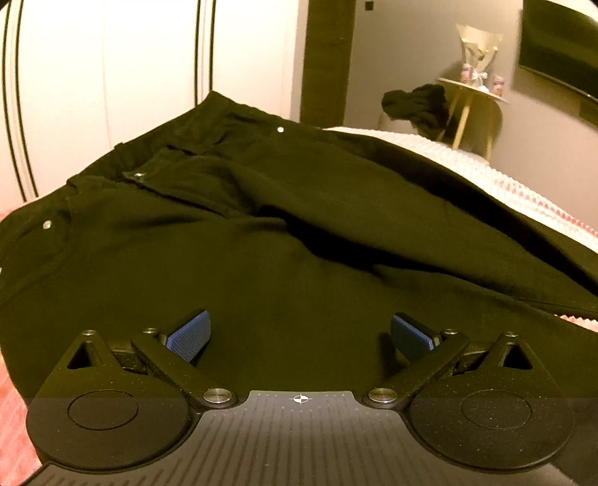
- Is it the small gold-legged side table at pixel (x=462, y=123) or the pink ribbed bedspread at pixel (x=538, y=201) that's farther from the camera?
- the small gold-legged side table
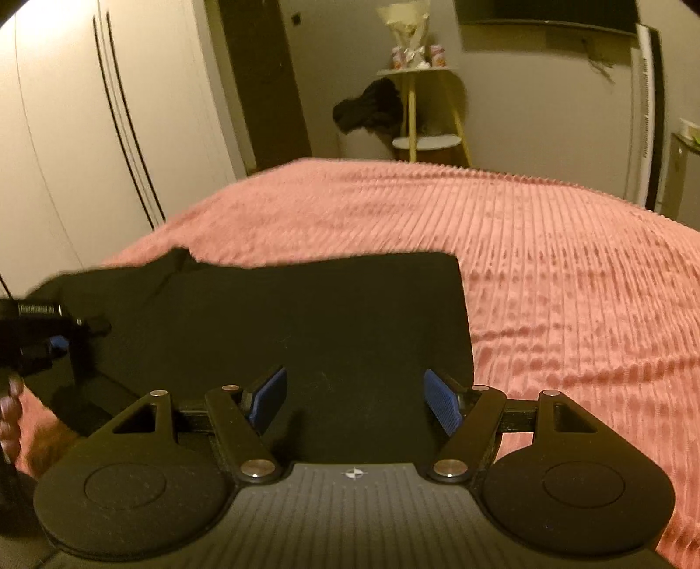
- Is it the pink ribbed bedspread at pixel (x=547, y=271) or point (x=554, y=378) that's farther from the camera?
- the pink ribbed bedspread at pixel (x=547, y=271)
